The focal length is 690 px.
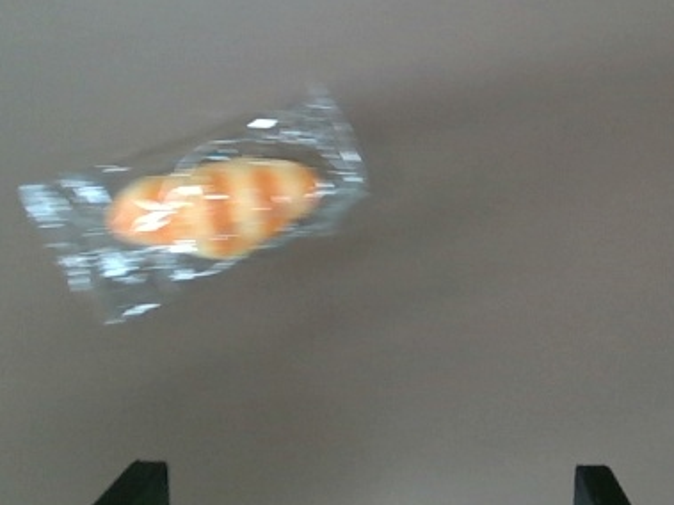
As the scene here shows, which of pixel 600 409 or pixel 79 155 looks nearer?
pixel 79 155

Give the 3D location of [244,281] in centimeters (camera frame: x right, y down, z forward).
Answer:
(-6.4, 2.0, 49.7)

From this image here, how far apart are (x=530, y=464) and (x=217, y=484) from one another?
9.85 inches

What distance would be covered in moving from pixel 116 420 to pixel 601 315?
37.3cm

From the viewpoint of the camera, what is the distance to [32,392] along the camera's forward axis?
0.518 m

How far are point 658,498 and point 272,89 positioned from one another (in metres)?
0.474

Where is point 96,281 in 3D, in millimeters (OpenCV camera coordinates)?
(-162, 19, 492)

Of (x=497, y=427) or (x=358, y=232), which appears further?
(x=497, y=427)

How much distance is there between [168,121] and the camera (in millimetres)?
460

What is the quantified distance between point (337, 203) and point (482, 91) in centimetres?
12.7

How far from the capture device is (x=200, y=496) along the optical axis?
0.553 m

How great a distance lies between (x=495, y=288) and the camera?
510mm

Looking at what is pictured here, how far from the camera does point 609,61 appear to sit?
0.459 meters

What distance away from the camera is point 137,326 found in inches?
19.88

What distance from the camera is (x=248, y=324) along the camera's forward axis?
0.509m

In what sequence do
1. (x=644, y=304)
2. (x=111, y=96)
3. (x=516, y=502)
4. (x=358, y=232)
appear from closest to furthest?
(x=111, y=96) → (x=358, y=232) → (x=644, y=304) → (x=516, y=502)

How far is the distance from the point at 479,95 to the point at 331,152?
109 millimetres

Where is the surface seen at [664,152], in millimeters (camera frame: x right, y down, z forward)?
(241, -74, 482)

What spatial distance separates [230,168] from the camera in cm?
45.9

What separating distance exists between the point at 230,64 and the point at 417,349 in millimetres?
244

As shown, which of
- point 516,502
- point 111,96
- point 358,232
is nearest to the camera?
point 111,96

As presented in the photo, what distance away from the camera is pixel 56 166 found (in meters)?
0.467

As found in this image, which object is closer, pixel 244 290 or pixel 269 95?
pixel 269 95
